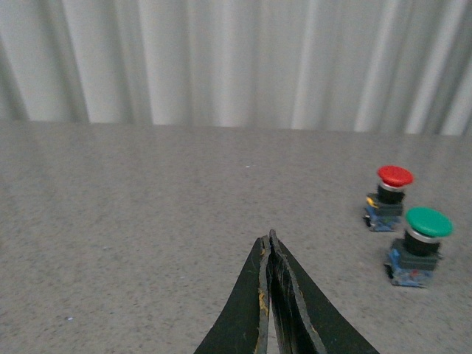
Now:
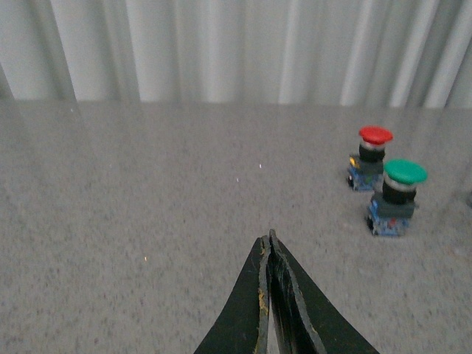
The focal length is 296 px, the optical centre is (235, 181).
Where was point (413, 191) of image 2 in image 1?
[436, 243]
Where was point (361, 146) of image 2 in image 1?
[380, 186]
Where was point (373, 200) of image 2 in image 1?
[394, 249]
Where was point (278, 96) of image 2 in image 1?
[291, 121]
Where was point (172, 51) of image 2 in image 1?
[185, 75]
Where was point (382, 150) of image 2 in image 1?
[401, 191]
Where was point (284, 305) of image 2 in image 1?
on the gripper
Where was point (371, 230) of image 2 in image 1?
[390, 279]
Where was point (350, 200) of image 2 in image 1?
[368, 243]
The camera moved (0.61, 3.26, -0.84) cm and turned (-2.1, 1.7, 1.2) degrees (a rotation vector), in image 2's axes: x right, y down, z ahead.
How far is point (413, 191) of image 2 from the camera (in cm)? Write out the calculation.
In image 1: (436, 243)
Lens distortion: small
Without the rotation = (436, 243) rotated by (2.1, -1.7, -1.2) degrees = (423, 227)
Parallax in y = 227 - 191 = 36 px
Pixels from centre = 227 - 181 = 46 px
Depth = (focal length * move down - pixels from centre * move ahead) / parallax = (296 * 3.26 - 46 * (-0.84)) / 36 = (964.96 - (-38.64)) / 36 = 1003.6 / 36 = 27.9 cm
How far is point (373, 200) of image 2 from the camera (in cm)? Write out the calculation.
In image 1: (394, 249)
Lens distortion: small
Without the rotation = (394, 249) rotated by (2.1, -1.7, -1.2) degrees = (383, 234)
Parallax in y = 234 - 200 = 34 px
Pixels from centre = 234 - 181 = 53 px
Depth = (focal length * move down - pixels from centre * move ahead) / parallax = (296 * 3.26 - 53 * (-0.84)) / 34 = (964.96 - (-44.52)) / 34 = 1009.48 / 34 = 29.7 cm
